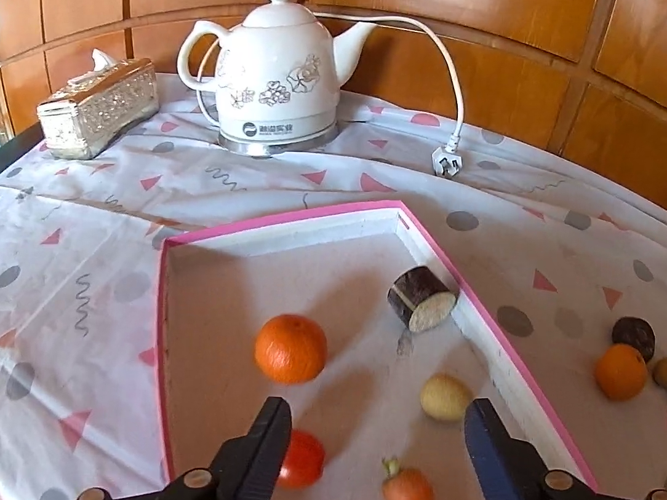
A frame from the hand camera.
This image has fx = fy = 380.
Q1. Which thirds line would the small yellow fruit located at <446, 397> have to cross the centre of the frame to reach: right or left?
A1. left

Q2. If I tell someone to run a cable straight from the camera to one object, which needs more cable, the white kettle or the small yellow fruit located at <446, 397>?
A2. the white kettle

Q3. After rotating the image a quarter turn to the left, would the small yellow fruit located at <446, 397> sit above or below the white kettle?
A3. above

Q4. In a coordinate system for this image where y increases upward, would the tomato located at <303, 464> get a higher y value than the white kettle?
A4. no

Q5. Which statement about distance from the camera is true: the white kettle is nearer or the orange located at <292, 347> is nearer?
A5. the orange is nearer

